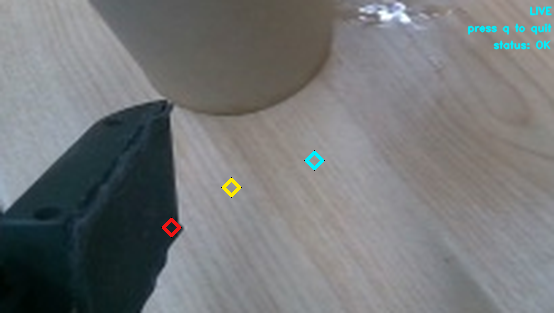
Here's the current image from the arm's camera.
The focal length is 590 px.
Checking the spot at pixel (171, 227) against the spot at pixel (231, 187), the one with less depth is the spot at pixel (171, 227).
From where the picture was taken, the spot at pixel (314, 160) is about fourteen centimetres away.
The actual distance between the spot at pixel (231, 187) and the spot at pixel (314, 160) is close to two centimetres.
